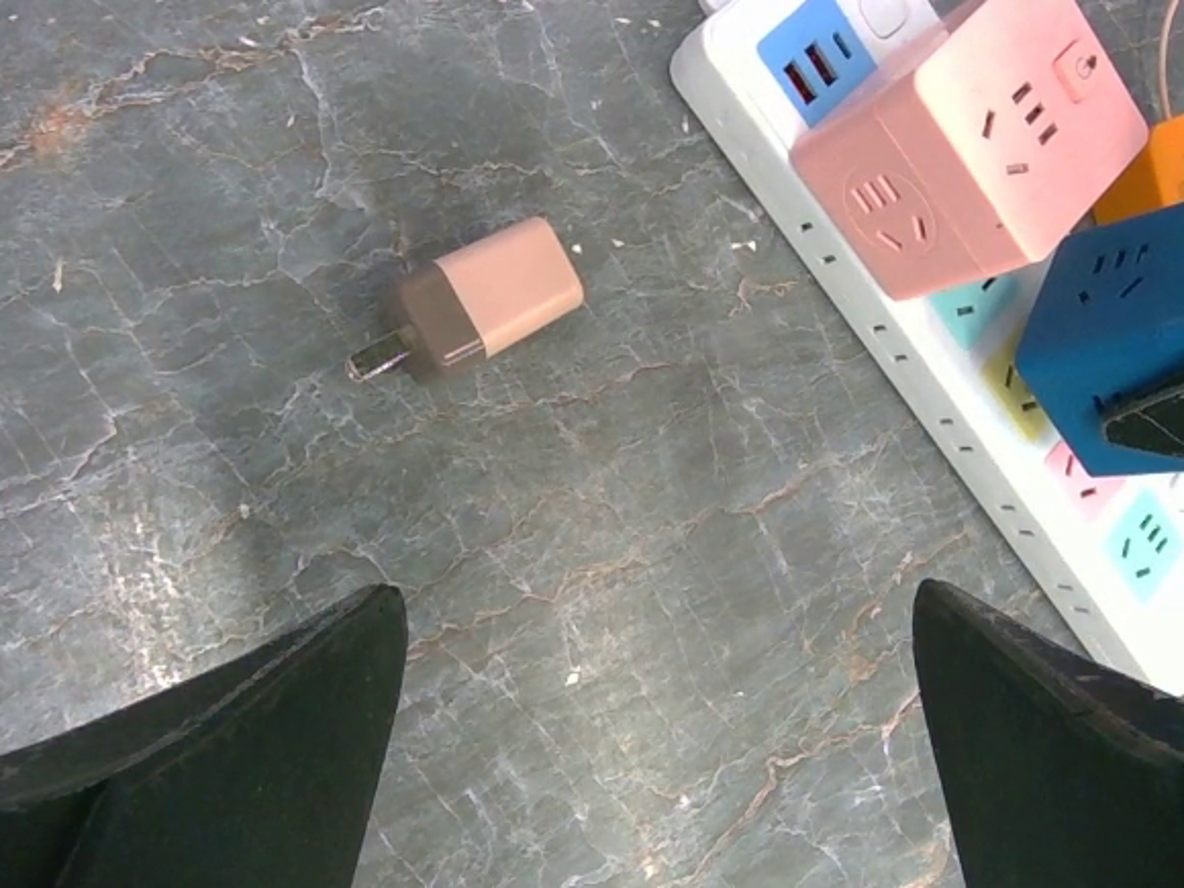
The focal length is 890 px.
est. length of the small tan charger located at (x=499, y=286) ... 61 mm
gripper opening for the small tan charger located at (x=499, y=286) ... 25 mm
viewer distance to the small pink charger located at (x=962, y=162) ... 218 mm
